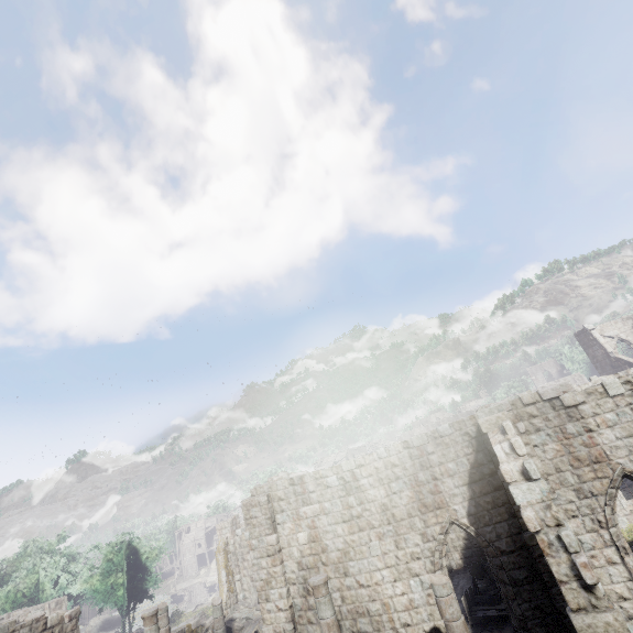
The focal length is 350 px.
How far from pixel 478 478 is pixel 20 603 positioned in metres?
41.2

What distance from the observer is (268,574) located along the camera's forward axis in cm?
1369

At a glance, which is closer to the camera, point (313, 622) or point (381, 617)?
point (381, 617)

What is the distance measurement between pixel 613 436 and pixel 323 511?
10.0 metres

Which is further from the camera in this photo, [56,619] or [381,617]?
[56,619]

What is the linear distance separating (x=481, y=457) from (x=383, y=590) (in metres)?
5.75

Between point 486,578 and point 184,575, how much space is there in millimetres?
78008

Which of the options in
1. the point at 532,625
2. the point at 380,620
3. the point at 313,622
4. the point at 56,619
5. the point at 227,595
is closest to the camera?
the point at 532,625

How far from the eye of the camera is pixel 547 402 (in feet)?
38.9

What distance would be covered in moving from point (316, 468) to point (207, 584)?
27.6 metres

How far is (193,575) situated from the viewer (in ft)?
236

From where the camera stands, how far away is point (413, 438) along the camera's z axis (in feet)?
43.2

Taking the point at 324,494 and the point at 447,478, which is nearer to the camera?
the point at 447,478

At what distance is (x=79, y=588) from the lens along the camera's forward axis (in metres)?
29.5

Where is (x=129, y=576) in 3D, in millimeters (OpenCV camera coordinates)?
(-16920, 23513, 31366)

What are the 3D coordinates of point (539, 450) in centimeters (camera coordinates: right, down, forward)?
(717, 436, 1157)

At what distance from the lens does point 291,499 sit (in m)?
14.4

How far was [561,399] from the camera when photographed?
1165 cm

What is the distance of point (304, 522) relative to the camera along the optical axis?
45.9 feet

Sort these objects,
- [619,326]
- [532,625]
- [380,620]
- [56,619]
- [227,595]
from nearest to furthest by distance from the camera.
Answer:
[532,625] < [380,620] < [56,619] < [227,595] < [619,326]

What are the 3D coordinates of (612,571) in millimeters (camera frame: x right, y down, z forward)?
(8303, 7215, 10180)

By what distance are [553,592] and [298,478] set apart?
28.6ft

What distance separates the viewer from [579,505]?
35.5 ft
